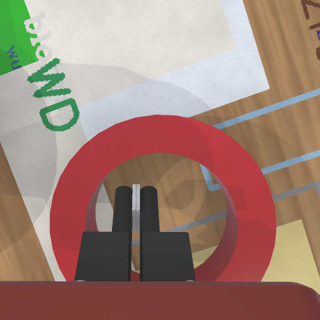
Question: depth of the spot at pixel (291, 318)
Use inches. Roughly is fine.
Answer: Around 3 in.

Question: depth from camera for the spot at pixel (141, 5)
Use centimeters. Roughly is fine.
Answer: Depth: 16 cm.

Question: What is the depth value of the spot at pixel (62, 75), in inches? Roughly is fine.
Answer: Roughly 6 in from the viewpoint.

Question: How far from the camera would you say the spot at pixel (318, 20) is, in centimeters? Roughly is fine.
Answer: Roughly 16 cm.

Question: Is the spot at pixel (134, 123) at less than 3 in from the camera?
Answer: no

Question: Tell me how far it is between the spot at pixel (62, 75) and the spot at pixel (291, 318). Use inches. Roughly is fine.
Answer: Around 6 in.

